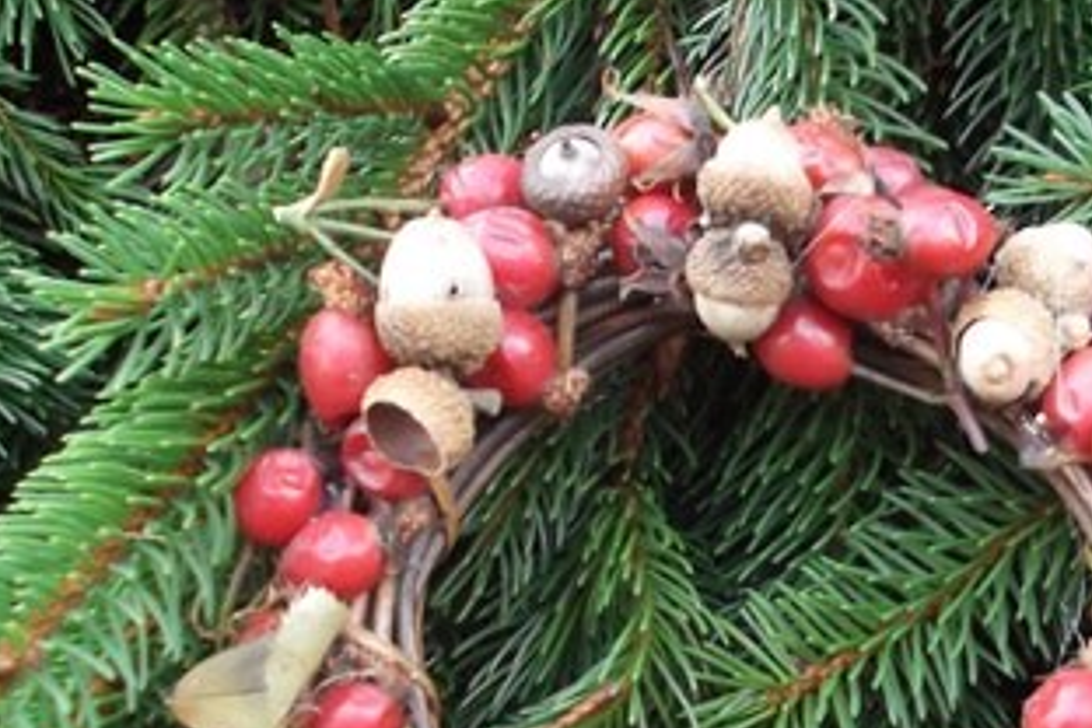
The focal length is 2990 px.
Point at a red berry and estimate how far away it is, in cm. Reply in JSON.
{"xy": [862, 260], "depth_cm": 38.8}
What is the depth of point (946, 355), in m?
0.40
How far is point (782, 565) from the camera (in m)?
0.43
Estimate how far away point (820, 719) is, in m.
0.40
